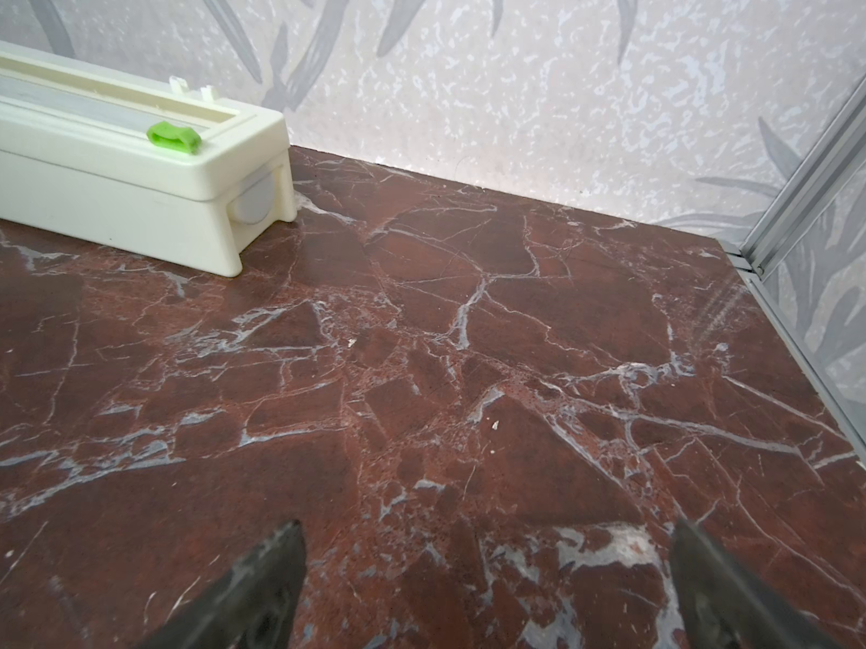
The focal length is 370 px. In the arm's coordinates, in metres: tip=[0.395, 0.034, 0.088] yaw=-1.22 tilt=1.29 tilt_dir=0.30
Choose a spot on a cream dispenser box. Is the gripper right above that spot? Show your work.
Cream dispenser box: pixel (117, 163)
Going straight down, the gripper lands at: (456, 613)
Offset right in the image ≈ -0.203 m
Offset up in the image ≈ 0.166 m
Image right, in the arm's axes = (cos(yaw), sin(yaw)) = (cos(-1.22), sin(-1.22)) = (0.344, -0.939)
Image up, in the arm's axes = (-sin(yaw), cos(yaw)) = (0.939, 0.344)
Move = offset right × image right + offset up × image up = -0.203 × (0.344, -0.939) + 0.166 × (0.939, 0.344) = (0.086, 0.248) m
New position = tip + move = (0.395, 0.034) + (0.086, 0.248) = (0.481, 0.282) m
Distance to move = √(0.086² + 0.248²) = 0.262 m
Lined up (within 0.02 m)? 0.262 ≥ 0.02, so no
